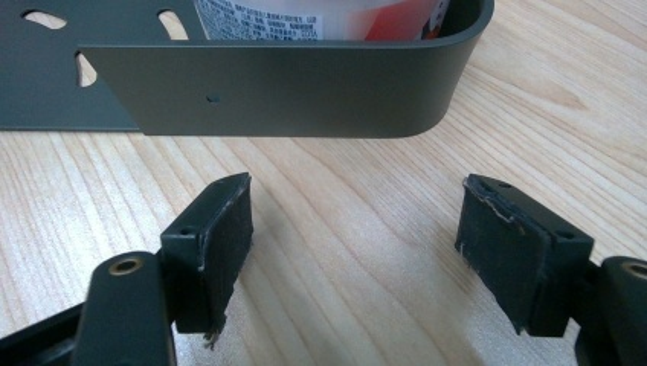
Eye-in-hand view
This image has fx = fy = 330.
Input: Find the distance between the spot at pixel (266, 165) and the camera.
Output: Roughly 11.8 cm.
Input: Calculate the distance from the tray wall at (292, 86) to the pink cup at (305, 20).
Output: Approximately 2.0 cm.
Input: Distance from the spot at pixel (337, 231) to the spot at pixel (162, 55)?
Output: 7.2 cm or so.
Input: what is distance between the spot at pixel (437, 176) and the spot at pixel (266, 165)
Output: My estimate is 6.0 cm.
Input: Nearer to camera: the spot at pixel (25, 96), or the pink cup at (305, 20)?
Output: The pink cup at (305, 20) is closer to the camera.
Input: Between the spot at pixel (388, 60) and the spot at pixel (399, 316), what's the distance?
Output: I'd say 7.1 cm.
